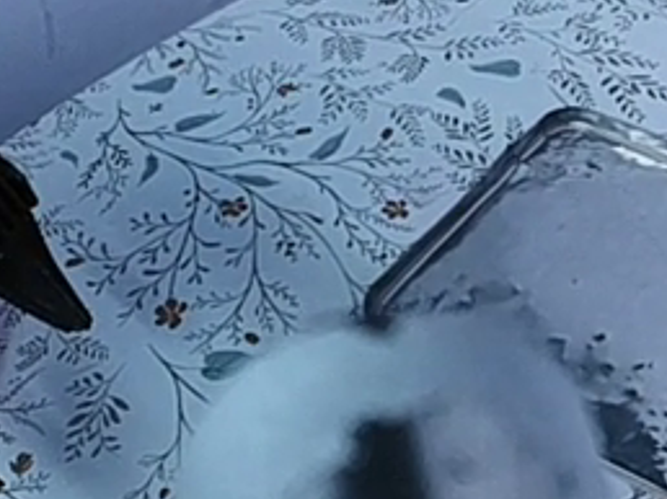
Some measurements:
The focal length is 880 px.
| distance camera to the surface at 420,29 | 57.4 centimeters. |
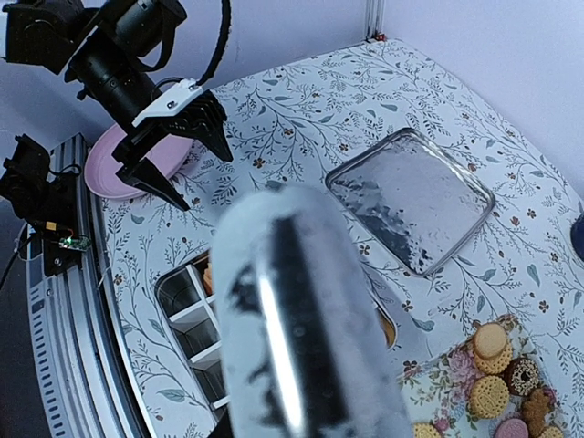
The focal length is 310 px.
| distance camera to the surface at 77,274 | 35.8 centimeters. |
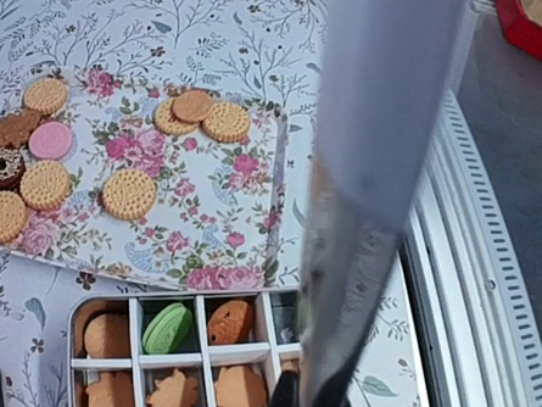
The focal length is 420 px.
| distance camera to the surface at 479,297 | 36.9 centimeters. |
